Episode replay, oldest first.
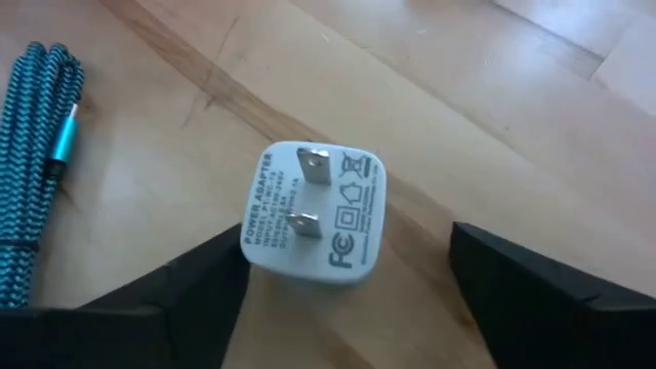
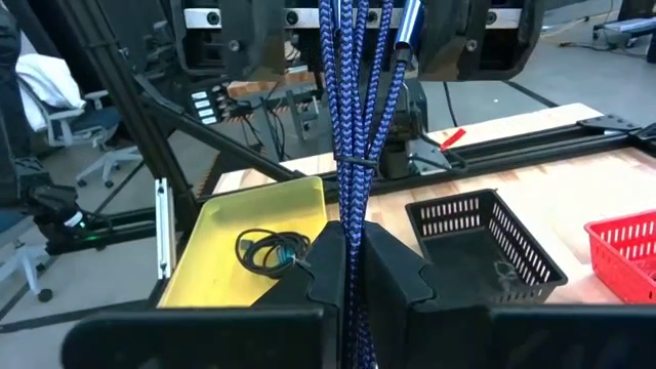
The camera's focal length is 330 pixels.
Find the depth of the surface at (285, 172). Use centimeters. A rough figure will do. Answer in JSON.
{"result_cm": 53}

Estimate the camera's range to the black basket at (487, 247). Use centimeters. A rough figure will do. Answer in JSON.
{"result_cm": 40}

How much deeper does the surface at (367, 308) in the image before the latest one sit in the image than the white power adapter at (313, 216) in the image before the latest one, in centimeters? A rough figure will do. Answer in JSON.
{"result_cm": 3}

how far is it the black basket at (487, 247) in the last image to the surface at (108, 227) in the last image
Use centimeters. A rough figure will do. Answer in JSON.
{"result_cm": 63}

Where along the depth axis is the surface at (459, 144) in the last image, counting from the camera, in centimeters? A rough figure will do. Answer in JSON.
{"result_cm": 63}

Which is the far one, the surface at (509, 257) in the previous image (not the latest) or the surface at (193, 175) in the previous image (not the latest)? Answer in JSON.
{"result": "surface at (193, 175) in the previous image (not the latest)"}

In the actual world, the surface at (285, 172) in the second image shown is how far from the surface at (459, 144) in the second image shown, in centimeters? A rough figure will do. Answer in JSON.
{"result_cm": 34}

